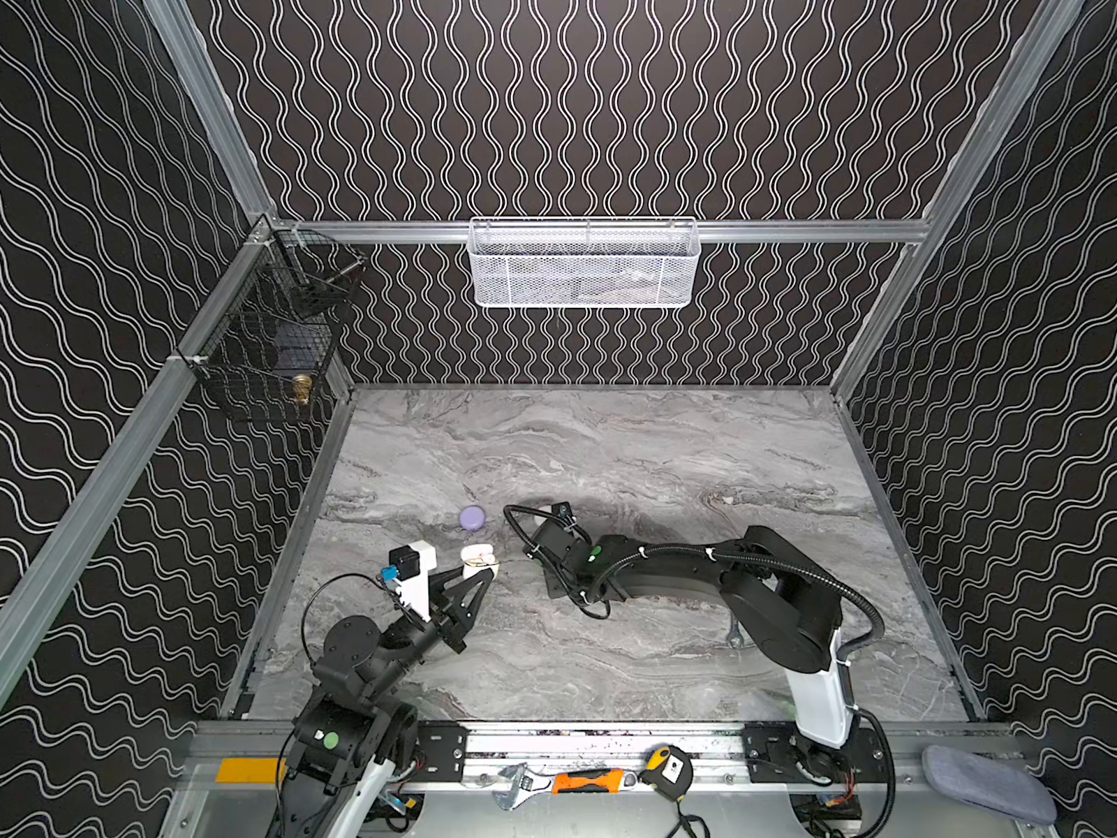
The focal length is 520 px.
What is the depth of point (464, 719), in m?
0.794
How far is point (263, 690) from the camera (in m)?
0.829
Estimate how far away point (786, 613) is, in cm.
50.7
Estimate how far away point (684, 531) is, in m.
0.995
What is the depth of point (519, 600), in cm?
91.2
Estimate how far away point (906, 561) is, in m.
1.007
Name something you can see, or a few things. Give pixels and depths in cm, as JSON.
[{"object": "purple earbud charging case", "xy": [472, 518], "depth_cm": 100.4}, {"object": "adjustable wrench orange handle", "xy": [528, 784], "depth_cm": 73.3}, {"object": "yellow black tape measure", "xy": [668, 769], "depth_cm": 72.1}, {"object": "brass fitting in basket", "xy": [301, 383], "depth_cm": 83.1}, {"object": "white wire mesh basket", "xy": [550, 262], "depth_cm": 103.8}, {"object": "black wire basket", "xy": [265, 349], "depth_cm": 95.8}]
